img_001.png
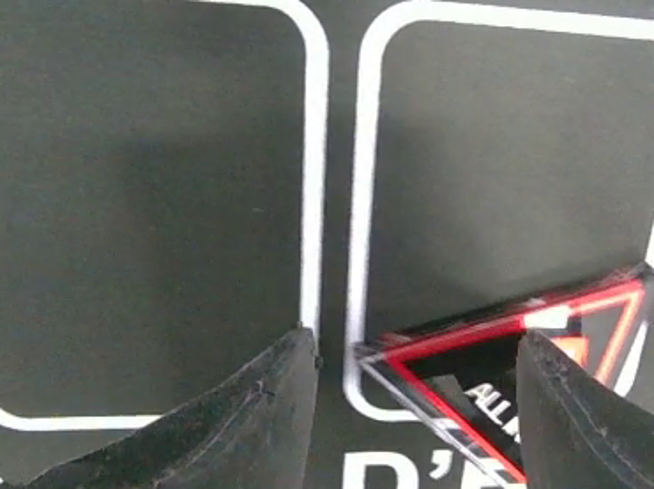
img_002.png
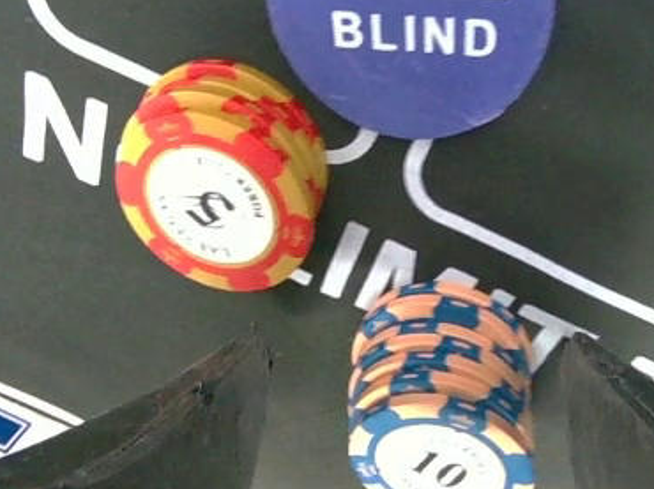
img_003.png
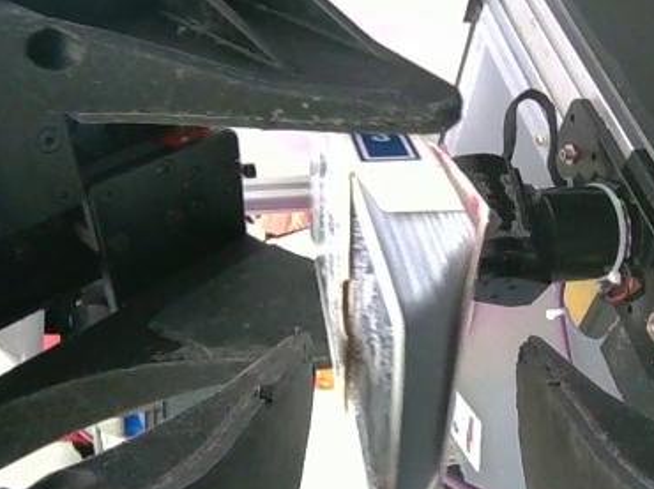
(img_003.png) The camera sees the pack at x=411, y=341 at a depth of 11.1 cm.
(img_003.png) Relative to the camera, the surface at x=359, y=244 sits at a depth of 13.5 cm.
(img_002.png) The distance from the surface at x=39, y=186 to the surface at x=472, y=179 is 10.1 cm.
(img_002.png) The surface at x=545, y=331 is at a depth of 14.4 cm.
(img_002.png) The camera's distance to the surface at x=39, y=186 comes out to 16.9 cm.
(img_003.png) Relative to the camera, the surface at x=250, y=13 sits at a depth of 17.3 cm.
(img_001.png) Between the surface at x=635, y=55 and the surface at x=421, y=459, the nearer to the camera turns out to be the surface at x=635, y=55.
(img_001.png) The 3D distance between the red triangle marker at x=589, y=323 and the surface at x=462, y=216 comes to 4.1 cm.
